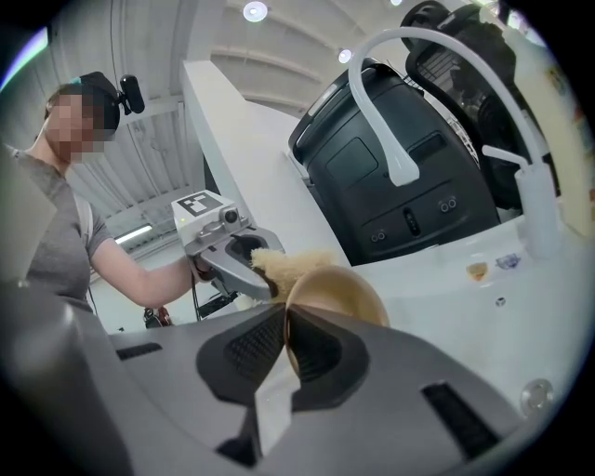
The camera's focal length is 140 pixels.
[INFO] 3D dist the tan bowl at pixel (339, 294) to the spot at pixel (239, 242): 5.4 in
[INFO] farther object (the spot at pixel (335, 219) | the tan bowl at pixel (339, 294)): the spot at pixel (335, 219)
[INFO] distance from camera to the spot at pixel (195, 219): 6.2 in
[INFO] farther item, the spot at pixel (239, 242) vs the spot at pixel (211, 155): the spot at pixel (211, 155)
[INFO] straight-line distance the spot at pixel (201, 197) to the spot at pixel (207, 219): 1.9 in
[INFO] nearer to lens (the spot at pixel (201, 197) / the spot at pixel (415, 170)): the spot at pixel (415, 170)
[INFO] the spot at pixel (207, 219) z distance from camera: 6.8 in
